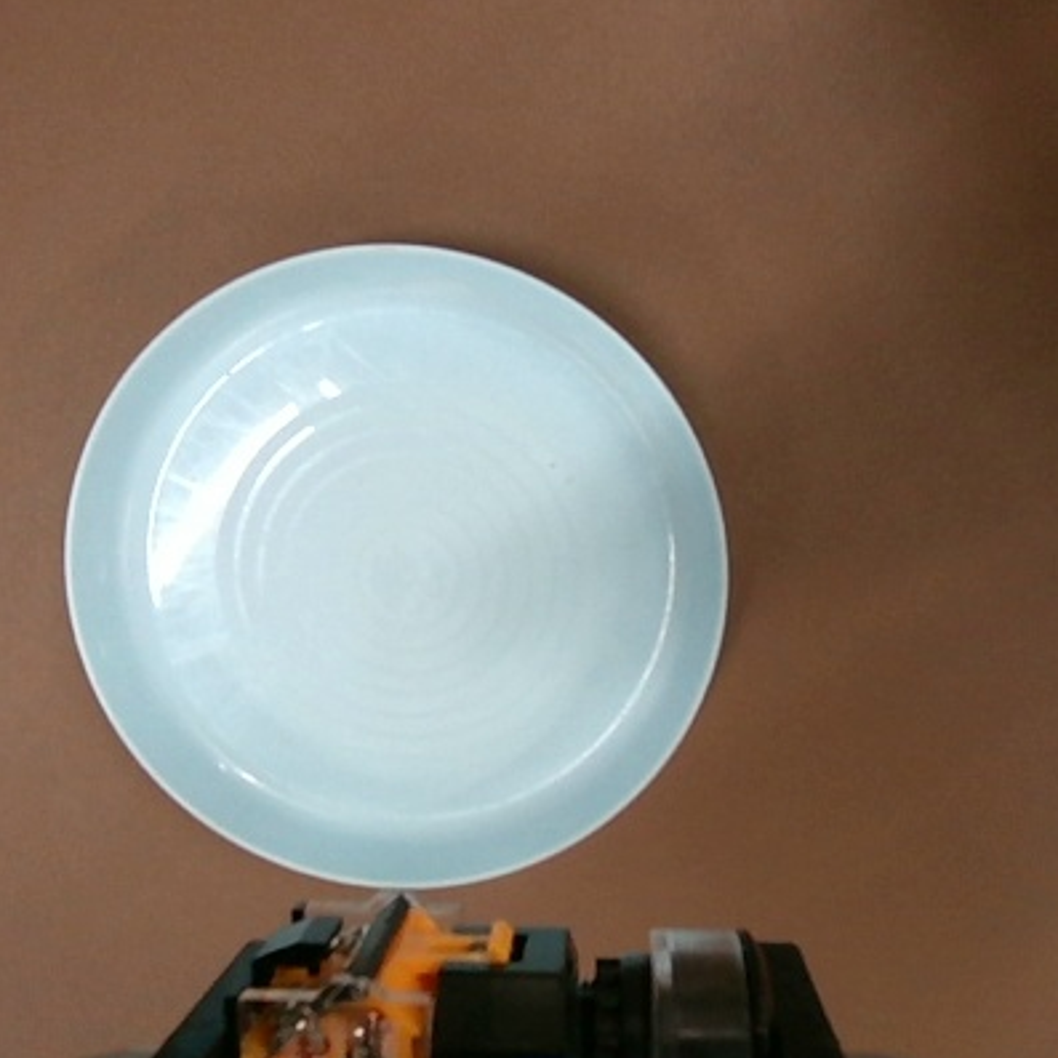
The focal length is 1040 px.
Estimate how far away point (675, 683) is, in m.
0.312
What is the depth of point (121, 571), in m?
0.297
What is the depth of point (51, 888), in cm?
33.2
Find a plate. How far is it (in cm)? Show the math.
Position in the image: (395, 523)
Endpoints: (67, 566), (726, 566)
Size in the image = 726 − 67 = 659 px
True size ≈ 18.8 cm
Depth = focal length × true size ÷ size in the image = 1040 × 18.8 ÷ 659 = 29.7 cm
